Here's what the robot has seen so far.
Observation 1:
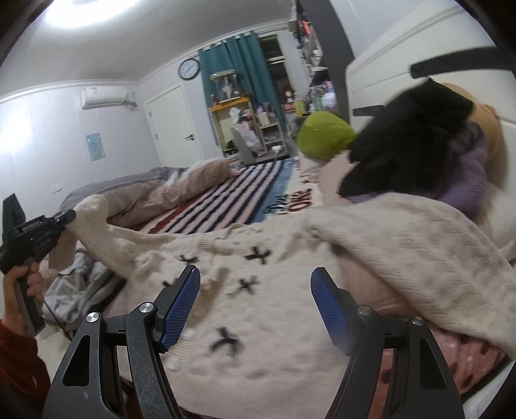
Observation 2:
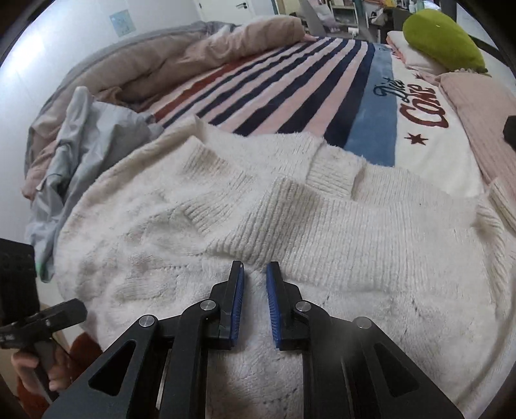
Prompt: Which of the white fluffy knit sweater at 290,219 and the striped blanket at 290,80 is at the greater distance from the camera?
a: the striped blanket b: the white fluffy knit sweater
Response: a: the striped blanket

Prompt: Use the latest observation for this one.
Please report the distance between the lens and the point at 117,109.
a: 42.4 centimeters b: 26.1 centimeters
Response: b: 26.1 centimeters

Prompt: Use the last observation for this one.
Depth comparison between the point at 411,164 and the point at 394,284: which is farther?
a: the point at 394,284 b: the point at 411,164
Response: b: the point at 411,164

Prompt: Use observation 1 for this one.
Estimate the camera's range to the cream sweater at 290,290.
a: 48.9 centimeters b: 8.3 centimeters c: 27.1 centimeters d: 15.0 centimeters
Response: c: 27.1 centimeters

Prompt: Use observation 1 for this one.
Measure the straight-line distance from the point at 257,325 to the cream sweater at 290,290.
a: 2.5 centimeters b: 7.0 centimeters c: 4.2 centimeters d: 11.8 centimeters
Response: b: 7.0 centimeters

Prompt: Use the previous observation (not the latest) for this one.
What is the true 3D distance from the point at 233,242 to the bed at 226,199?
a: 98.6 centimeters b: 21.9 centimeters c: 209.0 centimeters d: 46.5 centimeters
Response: d: 46.5 centimeters

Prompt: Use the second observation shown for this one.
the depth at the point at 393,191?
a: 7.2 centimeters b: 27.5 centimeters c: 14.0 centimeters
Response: c: 14.0 centimeters

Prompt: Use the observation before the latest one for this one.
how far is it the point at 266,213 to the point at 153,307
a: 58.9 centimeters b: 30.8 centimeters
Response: a: 58.9 centimeters

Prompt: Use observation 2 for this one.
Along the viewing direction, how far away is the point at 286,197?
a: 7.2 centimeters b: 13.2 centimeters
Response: b: 13.2 centimeters

